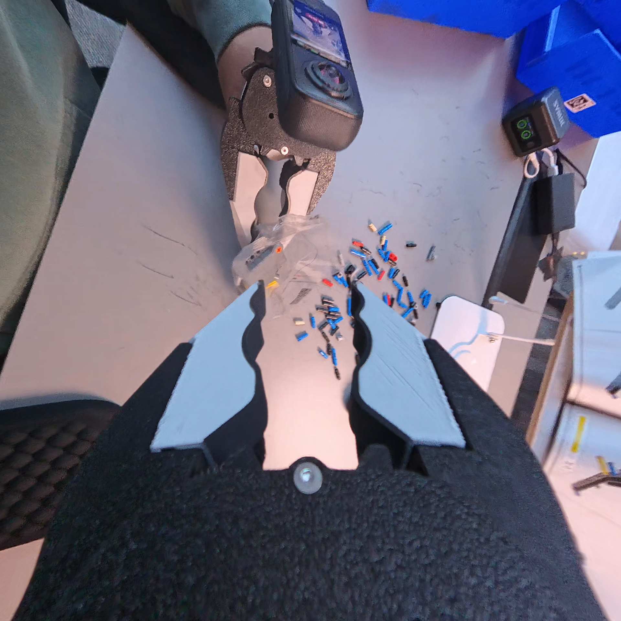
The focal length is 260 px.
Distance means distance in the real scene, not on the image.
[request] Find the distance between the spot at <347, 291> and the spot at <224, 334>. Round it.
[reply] Roughly 0.28 m.
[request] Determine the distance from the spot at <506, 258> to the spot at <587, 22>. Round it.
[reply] Roughly 0.46 m in a straight line.
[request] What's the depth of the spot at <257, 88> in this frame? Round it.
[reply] Roughly 0.18 m.
